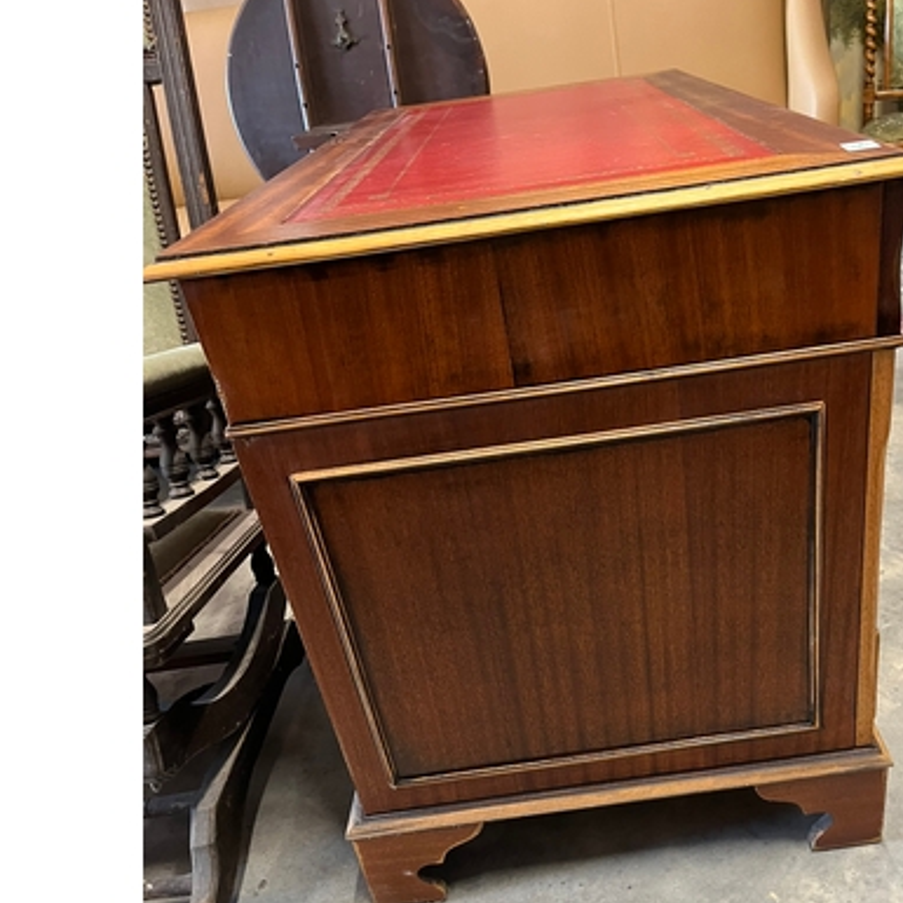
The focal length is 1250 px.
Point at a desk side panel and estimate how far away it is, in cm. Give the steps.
Pixel: (566, 601)
Edge pixels: (299, 615), (861, 545)
Apparent size = sqrt((861 - 299)^2 + (615 - 545)^2) = 566 px
Actual size: about 55.6 cm
Distance = focal length * actual size / apparent size = 1250 * 55.6 / 566 = 122.8 cm
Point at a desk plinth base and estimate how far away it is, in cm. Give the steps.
Pixel: (770, 782)
Edge pixels: (357, 852), (887, 772)
Apparent size = sqrt((887 - 357)^2 + (852 - 772)^2) = 536 px
Actual size: about 57.7 cm
Distance = focal length * actual size / apparent size = 1250 * 57.7 / 536 = 134.6 cm
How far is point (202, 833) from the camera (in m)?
1.398
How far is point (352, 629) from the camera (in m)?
1.234
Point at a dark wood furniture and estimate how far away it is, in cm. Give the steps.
Pixel: (573, 453)
Edge pixels: (524, 94), (622, 798)
Apparent size = sqrt((622 - 524)^2 + (798 - 94)^2) = 711 px
Actual size: about 66.9 cm
Distance = focal length * actual size / apparent size = 1250 * 66.9 / 711 = 117.6 cm
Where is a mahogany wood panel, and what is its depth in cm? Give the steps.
Pixel: (498, 535)
Edge pixels: (287, 582), (864, 507)
Apparent size = sqrt((864 - 287)^2 + (582 - 507)^2) = 582 px
Actual size: about 53.2 cm
Distance = focal length * actual size / apparent size = 1250 * 53.2 / 582 = 114.3 cm
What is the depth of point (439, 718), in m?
1.289
